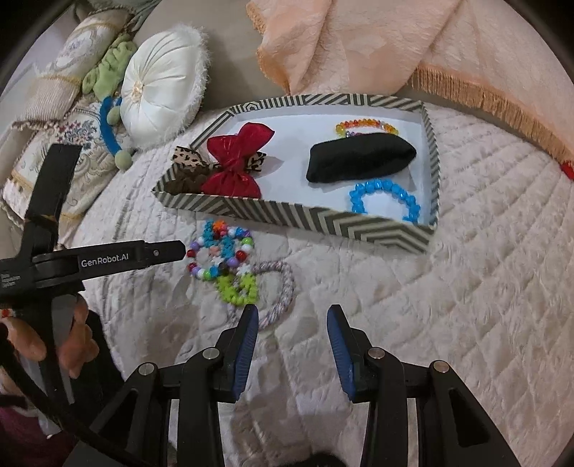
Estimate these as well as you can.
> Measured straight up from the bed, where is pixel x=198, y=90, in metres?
0.09
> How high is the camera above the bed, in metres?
0.15
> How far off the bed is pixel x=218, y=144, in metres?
0.05
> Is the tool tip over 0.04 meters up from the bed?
nope
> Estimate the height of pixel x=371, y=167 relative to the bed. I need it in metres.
0.02
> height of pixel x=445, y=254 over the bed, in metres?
0.00
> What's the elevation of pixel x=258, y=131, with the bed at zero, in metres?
0.05
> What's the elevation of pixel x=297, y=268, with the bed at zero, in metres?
0.00
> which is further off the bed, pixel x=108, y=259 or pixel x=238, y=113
pixel x=108, y=259
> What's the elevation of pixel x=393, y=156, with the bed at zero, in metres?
0.03
